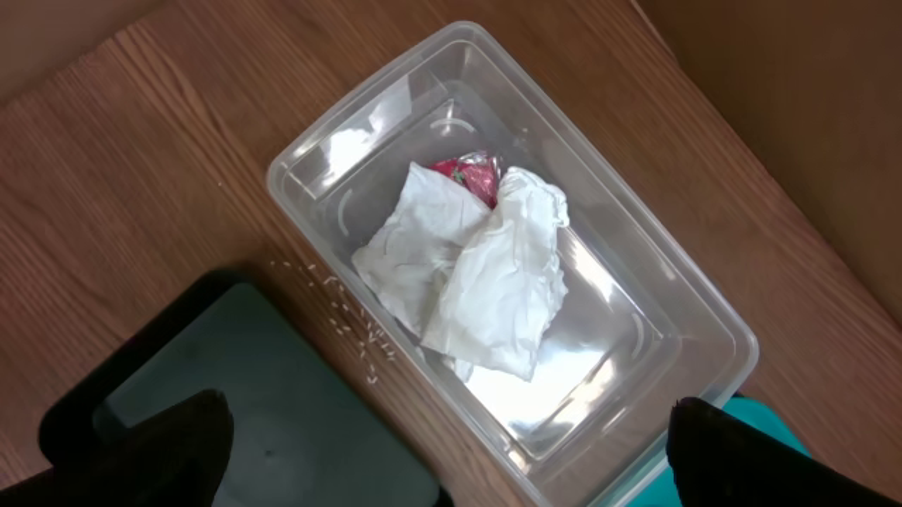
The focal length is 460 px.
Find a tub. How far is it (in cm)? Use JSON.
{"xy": [599, 358], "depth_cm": 40.3}
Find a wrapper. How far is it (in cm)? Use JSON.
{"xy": [472, 172], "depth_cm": 39.3}
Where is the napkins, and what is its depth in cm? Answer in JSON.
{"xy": [479, 268], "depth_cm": 34.2}
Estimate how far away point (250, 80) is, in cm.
40.6
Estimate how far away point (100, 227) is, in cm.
38.0
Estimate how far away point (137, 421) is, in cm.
36.3
